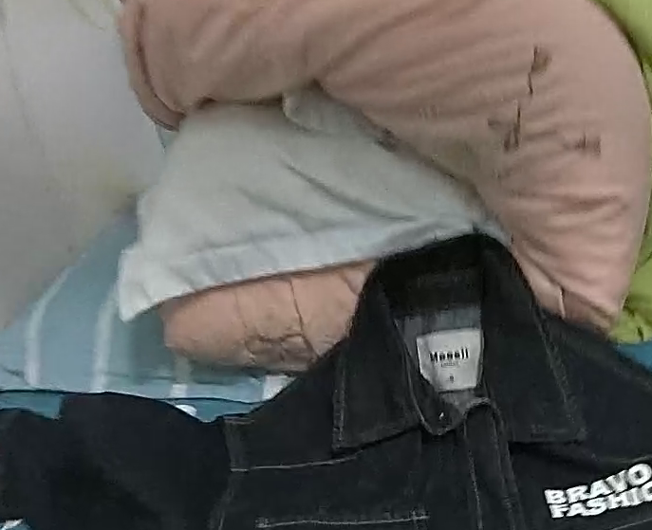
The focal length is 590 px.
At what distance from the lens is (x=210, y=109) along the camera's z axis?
0.574m

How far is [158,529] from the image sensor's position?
0.356 metres

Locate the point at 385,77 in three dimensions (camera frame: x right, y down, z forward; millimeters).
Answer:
(42, -150, 447)

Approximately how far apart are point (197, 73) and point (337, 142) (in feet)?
0.502

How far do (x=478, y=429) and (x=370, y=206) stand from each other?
0.674 ft

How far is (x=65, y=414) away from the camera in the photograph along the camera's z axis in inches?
15.89

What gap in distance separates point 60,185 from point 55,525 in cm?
54.7

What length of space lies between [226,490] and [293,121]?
0.316m

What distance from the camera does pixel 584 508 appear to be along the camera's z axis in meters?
0.320

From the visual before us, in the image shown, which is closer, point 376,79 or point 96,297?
point 376,79

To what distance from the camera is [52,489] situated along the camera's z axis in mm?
416

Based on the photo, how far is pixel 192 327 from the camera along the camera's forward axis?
51.9 cm

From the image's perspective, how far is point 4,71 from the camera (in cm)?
69.6

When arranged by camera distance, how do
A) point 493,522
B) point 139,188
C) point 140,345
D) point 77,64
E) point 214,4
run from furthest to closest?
point 139,188 > point 77,64 > point 140,345 > point 214,4 > point 493,522

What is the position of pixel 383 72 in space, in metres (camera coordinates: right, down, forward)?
(0.040, -0.154, 0.445)

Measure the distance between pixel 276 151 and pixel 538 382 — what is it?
294mm

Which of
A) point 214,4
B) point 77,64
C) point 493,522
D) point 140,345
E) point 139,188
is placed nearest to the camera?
point 493,522

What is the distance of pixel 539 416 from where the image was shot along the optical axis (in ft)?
1.241

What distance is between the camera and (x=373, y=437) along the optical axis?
416 mm

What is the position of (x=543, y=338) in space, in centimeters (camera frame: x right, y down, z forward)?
(16.0, 5.2, 40.8)

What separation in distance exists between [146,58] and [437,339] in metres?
0.397

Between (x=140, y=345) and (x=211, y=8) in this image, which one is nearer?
(x=211, y=8)

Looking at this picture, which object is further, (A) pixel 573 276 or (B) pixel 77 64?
(B) pixel 77 64
